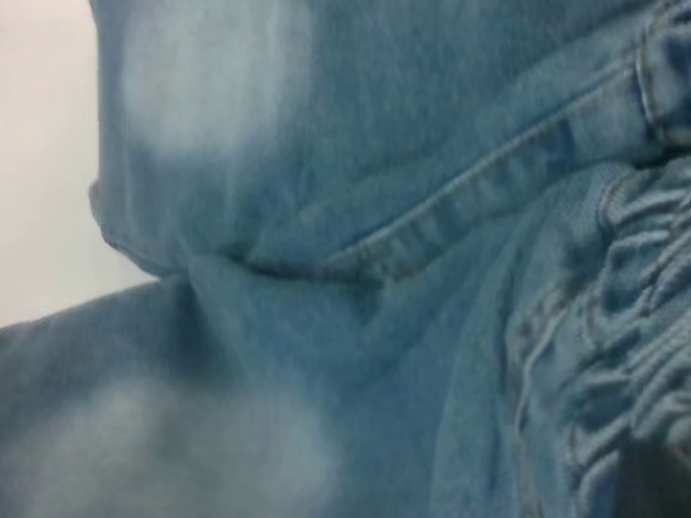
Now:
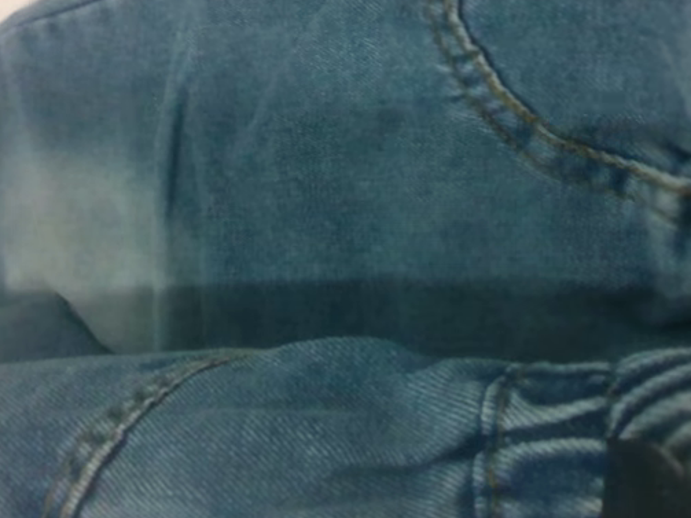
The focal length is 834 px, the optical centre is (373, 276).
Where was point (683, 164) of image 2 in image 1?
out of view
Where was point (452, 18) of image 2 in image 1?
out of view
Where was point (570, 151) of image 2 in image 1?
out of view
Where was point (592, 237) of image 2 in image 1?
out of view
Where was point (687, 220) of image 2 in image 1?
out of view
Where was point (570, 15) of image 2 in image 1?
out of view
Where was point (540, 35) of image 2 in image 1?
out of view
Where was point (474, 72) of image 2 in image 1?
out of view
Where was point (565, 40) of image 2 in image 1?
out of view
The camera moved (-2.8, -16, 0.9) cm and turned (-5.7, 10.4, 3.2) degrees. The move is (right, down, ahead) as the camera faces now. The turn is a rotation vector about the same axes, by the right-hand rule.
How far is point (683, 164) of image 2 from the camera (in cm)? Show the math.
Same point in image 1: out of view, so can't triangulate
Depth by eye ≈ 20.5 cm
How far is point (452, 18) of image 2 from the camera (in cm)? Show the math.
Same point in image 1: out of view, so can't triangulate
Depth by eye ≈ 24.6 cm
